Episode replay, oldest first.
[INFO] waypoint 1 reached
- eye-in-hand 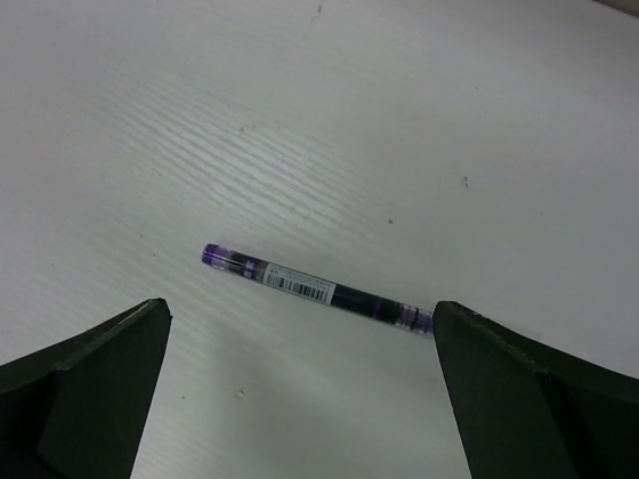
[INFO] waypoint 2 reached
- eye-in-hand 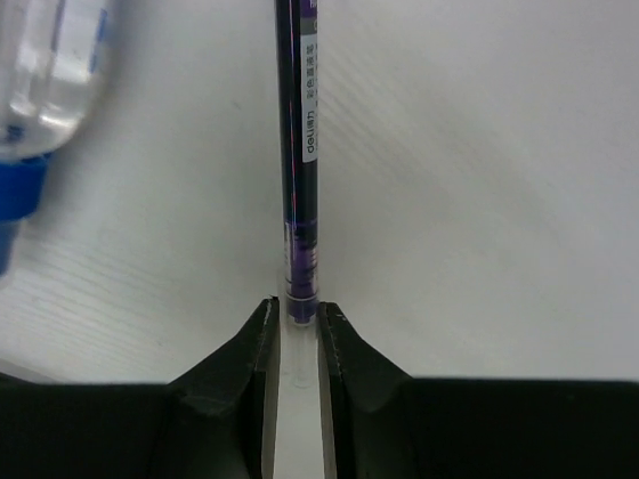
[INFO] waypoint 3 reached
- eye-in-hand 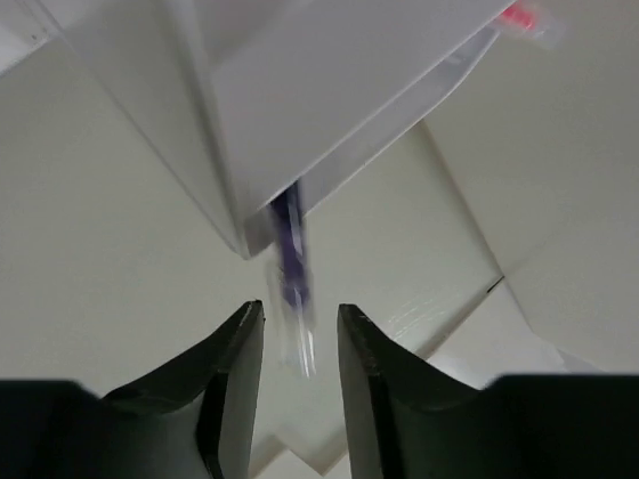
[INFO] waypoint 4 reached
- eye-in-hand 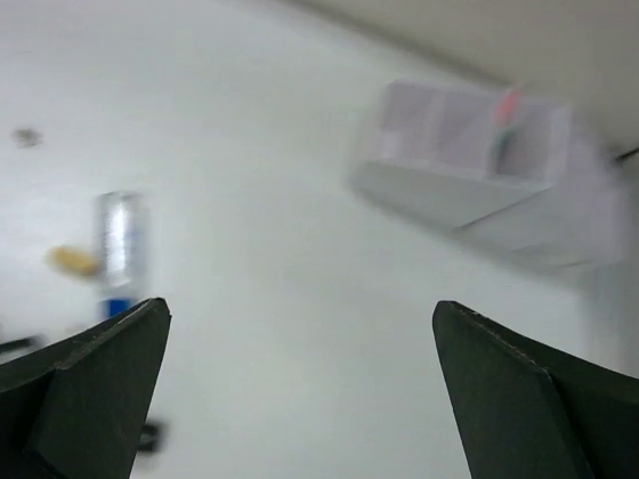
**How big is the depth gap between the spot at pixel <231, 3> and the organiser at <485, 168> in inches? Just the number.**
3.2

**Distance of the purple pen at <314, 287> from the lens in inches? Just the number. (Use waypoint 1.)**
7.4

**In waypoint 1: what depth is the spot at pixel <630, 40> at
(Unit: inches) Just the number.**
7.4

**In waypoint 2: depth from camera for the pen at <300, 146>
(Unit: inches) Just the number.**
4.6

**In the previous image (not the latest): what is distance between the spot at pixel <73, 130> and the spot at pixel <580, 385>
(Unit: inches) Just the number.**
16.8

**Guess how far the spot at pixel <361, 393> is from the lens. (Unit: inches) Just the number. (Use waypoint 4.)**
16.7

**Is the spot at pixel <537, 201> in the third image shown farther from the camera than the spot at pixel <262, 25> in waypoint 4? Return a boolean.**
false

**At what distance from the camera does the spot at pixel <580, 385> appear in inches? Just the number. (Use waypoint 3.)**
1.4

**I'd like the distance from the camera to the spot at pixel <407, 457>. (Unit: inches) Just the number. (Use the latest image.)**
16.5

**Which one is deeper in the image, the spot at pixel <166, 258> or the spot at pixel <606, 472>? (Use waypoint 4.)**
spot at pixel <166, 258>

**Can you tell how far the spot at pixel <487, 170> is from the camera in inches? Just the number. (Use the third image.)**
16.9

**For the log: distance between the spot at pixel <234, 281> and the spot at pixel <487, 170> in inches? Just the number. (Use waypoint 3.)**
10.5

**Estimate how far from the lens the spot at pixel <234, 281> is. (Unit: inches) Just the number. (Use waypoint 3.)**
17.6

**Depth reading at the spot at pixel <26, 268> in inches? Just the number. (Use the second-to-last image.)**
15.3

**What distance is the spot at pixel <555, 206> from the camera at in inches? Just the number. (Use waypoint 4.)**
15.9

